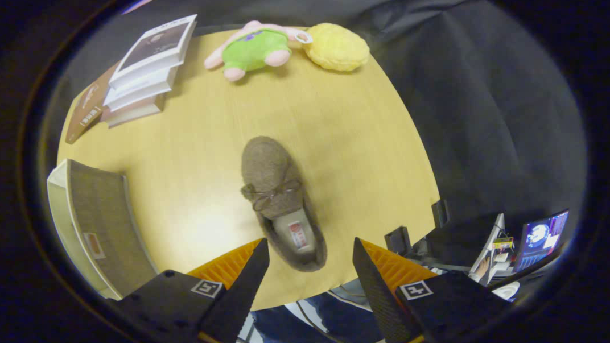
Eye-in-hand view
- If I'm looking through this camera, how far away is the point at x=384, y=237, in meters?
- Maybe 0.337 m.
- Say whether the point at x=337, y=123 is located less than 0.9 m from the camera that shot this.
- Yes
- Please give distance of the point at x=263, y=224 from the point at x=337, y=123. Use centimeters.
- Just about 27.0 cm.
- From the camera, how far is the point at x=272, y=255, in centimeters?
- Somewhere near 27.9 cm.
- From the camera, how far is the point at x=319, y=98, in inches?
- The camera is 15.0 in from the point at x=319, y=98.
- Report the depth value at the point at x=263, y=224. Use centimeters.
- Maybe 24.7 cm.
